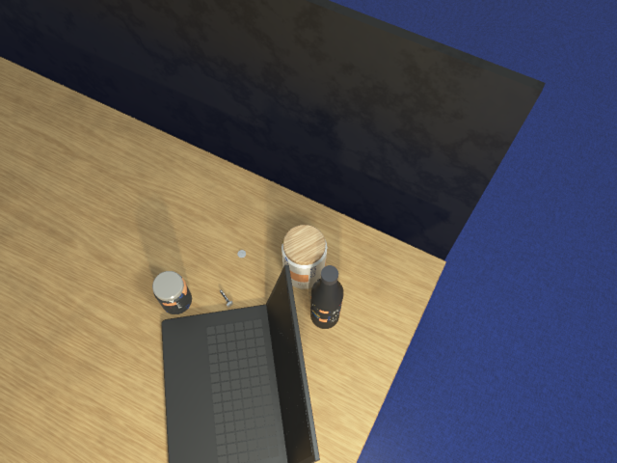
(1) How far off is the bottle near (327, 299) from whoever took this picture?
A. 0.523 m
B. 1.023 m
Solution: B
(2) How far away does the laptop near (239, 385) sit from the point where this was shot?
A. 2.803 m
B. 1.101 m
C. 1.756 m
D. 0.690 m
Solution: B
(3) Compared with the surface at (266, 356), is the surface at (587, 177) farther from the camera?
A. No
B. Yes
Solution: B
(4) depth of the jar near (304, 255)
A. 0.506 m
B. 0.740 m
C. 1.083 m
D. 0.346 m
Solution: C
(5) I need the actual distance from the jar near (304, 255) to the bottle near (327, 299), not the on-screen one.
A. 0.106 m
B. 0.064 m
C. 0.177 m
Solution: A
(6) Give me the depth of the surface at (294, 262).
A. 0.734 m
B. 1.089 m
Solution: B
